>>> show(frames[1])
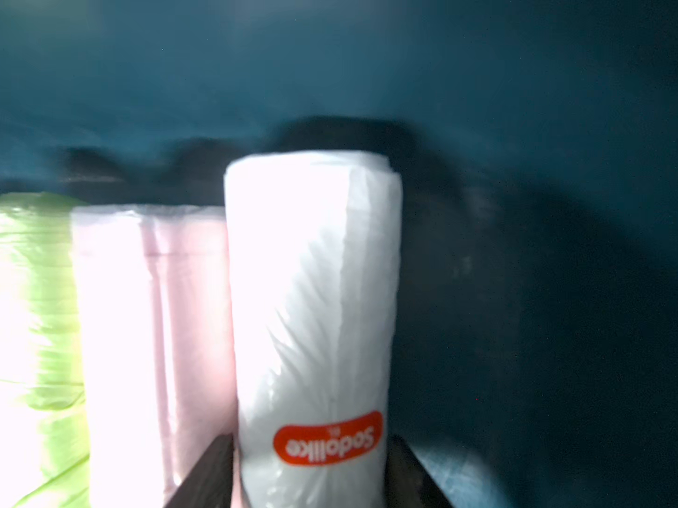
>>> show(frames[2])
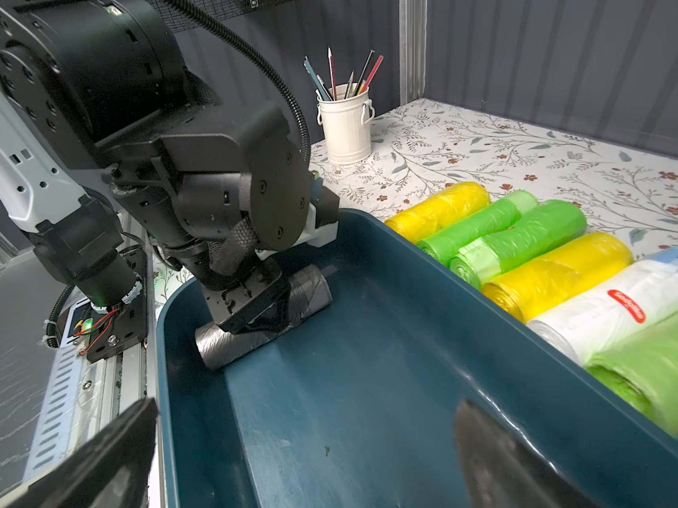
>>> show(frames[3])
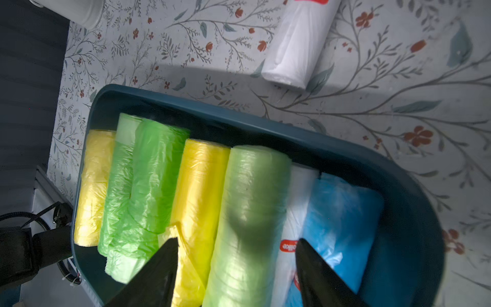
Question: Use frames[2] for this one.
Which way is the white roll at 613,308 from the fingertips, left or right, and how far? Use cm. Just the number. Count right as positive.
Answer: 24

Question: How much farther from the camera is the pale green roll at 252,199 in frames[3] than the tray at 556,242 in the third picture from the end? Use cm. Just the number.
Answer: 3

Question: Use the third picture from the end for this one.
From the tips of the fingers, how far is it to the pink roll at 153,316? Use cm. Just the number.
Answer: 6

